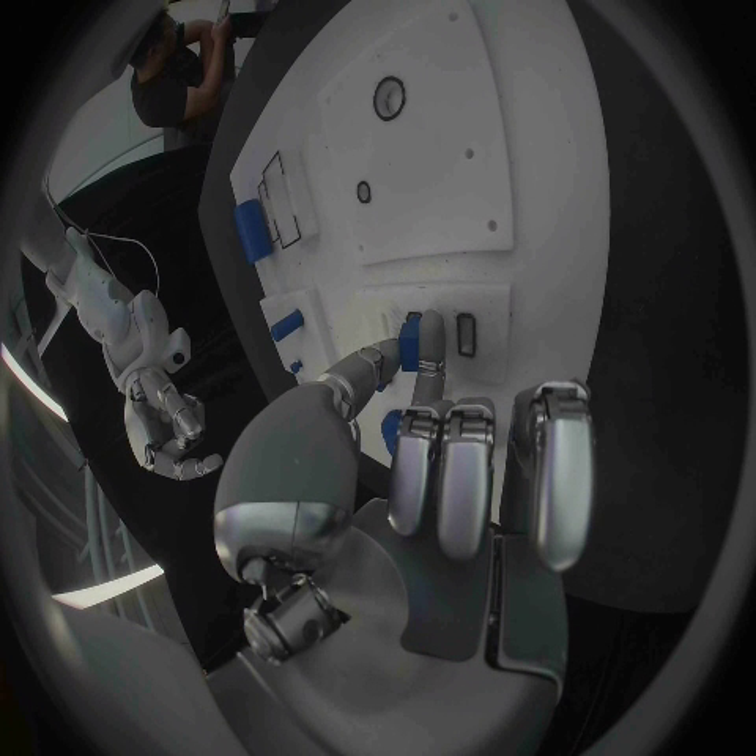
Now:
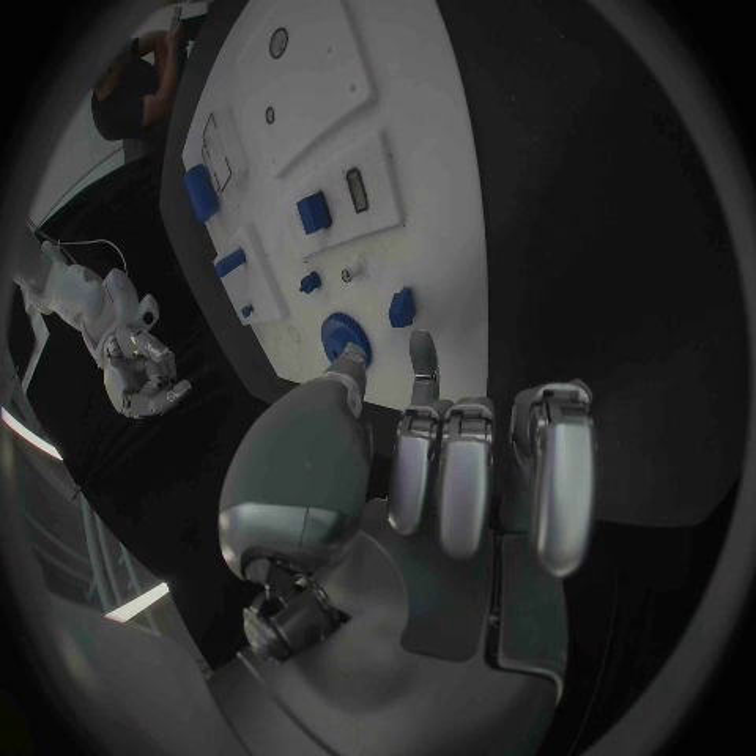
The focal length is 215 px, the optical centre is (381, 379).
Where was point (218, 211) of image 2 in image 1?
[271, 256]
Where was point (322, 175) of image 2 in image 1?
[426, 298]
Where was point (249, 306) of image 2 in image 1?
[299, 363]
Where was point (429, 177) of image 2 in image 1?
[542, 351]
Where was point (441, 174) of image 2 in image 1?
[555, 354]
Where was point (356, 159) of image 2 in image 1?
[474, 306]
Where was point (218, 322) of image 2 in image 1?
[252, 346]
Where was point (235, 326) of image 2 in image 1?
[273, 361]
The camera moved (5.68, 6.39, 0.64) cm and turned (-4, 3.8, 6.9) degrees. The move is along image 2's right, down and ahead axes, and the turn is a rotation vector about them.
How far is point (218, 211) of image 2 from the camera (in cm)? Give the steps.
Match in image 1: (271, 256)
Lens distortion: too large to triangulate
Estimated depth ≈ 21.5 cm
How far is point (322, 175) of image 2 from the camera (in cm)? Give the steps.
Match in image 1: (426, 298)
Lens distortion: too large to triangulate
Estimated depth ≈ 12.4 cm
